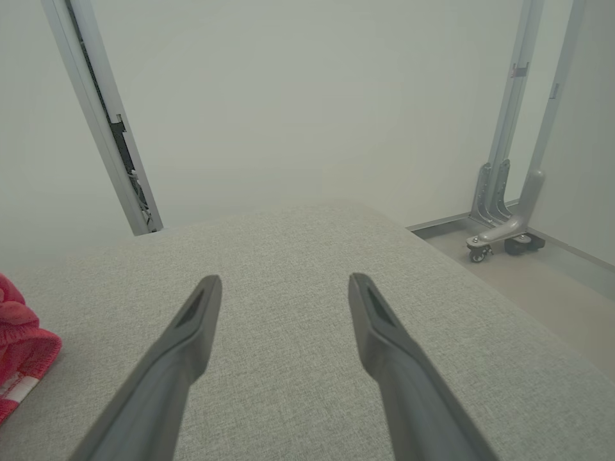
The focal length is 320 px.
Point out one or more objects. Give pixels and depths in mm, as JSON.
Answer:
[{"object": "grey post", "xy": [101, 129], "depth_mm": 609}]

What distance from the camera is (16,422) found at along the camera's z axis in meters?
0.179

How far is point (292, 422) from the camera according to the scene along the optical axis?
0.188 meters

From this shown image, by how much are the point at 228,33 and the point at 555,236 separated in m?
0.907

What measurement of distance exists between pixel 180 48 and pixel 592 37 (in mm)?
836

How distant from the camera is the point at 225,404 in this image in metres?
0.197

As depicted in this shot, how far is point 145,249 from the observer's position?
39.3cm

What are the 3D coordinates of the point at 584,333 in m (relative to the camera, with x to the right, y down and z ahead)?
(0.594, 0.221, 0.692)

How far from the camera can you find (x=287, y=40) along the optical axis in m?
0.668

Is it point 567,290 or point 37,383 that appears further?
point 567,290

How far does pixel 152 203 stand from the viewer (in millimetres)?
707

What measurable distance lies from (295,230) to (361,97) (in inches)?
19.44

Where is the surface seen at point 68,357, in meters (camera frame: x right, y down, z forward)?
(-0.190, 0.101, 0.227)

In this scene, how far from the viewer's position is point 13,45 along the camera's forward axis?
1.654ft

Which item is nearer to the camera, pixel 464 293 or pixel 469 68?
pixel 464 293

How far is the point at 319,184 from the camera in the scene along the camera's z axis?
2.731 feet

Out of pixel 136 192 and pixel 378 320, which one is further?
pixel 136 192

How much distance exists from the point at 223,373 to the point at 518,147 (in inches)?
42.53
